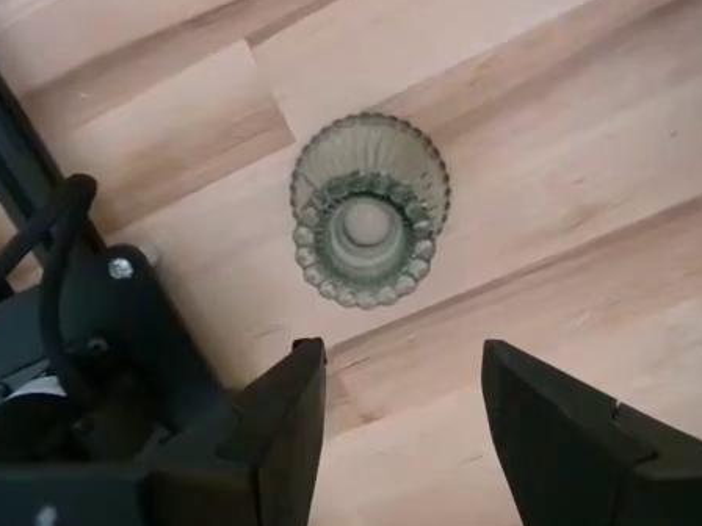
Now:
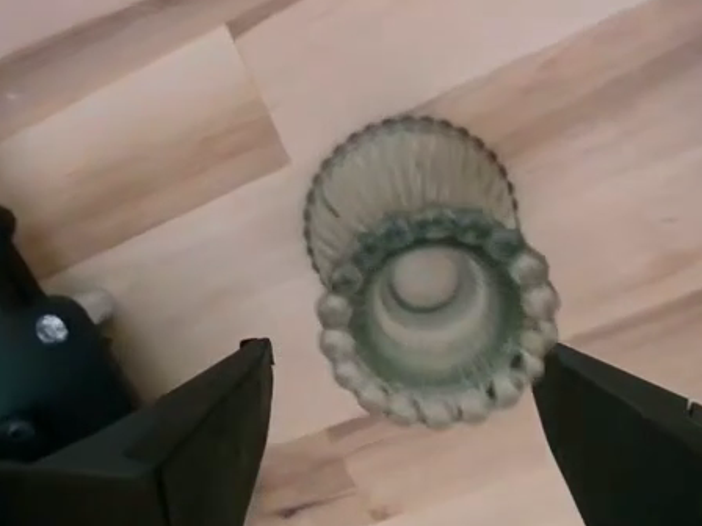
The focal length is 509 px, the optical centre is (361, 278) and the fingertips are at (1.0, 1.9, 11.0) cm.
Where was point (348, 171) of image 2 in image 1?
[320, 155]
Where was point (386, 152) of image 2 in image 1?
[346, 141]
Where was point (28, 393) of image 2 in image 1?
[103, 318]
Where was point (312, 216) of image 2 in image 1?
[296, 189]
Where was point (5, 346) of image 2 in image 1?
[85, 283]
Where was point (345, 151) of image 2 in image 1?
[319, 139]
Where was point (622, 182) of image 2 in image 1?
[542, 153]
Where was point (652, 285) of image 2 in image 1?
[568, 232]
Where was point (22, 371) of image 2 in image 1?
[98, 301]
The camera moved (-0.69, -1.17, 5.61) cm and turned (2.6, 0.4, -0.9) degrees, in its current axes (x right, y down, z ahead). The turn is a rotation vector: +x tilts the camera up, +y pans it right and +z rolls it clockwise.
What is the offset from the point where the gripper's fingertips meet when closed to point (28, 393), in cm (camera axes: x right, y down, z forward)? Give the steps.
Same point in image 1: (103, 318)
Lens distortion: small
Corrected for the turn = (103, 318) rotated by (-2.6, -0.4, 0.9) degrees = (97, 337)
Parallax in x = 97 - 28 = 69 px
Pixels from centre = 97 - 361 = -264 px
Depth = (focal length * move right - pixels from centre * move ahead) / parallax = (509 * (-0.69) - (-264) * 5.61) / 69 = (-351.21 - (-1481.04)) / 69 = 1129.83 / 69 = 16.4 cm
Right of the camera = (x - centre x) * depth / focal length = (28 - 361) * 16.4 / 509 = -10.7 cm
Down from the camera = (y - centre y) * depth / focal length = (393 - 278) * 16.4 / 509 = 3.7 cm
Offset = (right, down, depth) - fingertips = (-10.7, 3.7, 16.4) - (1.0, 1.9, 11.0) = (-11.7, 1.8, 5.4) cm
Between the fingers? no
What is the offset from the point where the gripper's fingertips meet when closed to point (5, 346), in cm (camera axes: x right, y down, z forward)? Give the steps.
Same point in image 1: (85, 283)
Lens distortion: small
Corrected for the turn = (85, 283) rotated by (-2.6, -0.4, 0.9) degrees = (80, 302)
Parallax in x = 80 - 5 = 75 px
Pixels from centre = 80 - 361 = -281 px
Depth = (focal length * move right - pixels from centre * move ahead) / parallax = (509 * (-0.69) - (-281) * 5.61) / 75 = (-351.21 - (-1576.41)) / 75 = 1225.2 / 75 = 16.3 cm
Right of the camera = (x - centre x) * depth / focal length = (5 - 361) * 16.3 / 509 = -11.4 cm
Down from the camera = (y - centre y) * depth / focal length = (346 - 278) * 16.3 / 509 = 2.2 cm
Offset = (right, down, depth) - fingertips = (-11.4, 2.2, 16.3) - (1.0, 1.9, 11.0) = (-12.4, 0.3, 5.3) cm
Between the fingers? no
